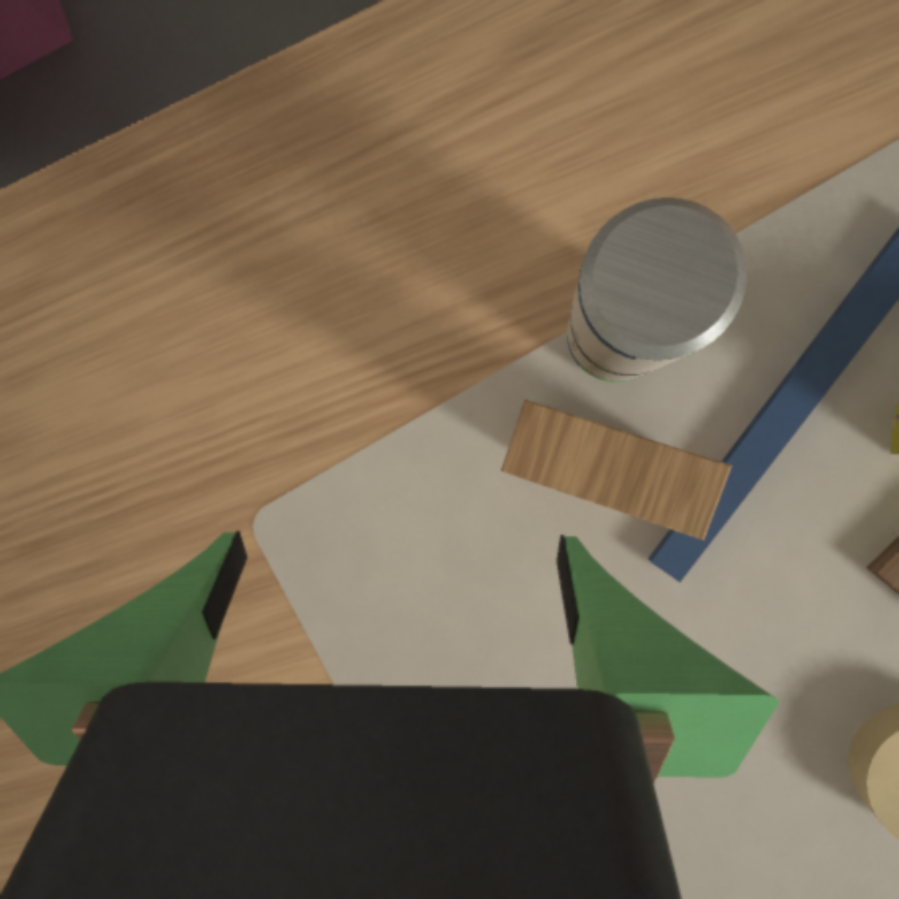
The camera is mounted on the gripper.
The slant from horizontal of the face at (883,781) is 0°.
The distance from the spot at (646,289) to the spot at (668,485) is 7.0 centimeters.
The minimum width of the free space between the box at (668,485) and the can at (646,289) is 2.4 centimeters.
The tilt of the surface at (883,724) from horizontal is 90°.
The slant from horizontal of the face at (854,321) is 0°.
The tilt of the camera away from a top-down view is 10°.
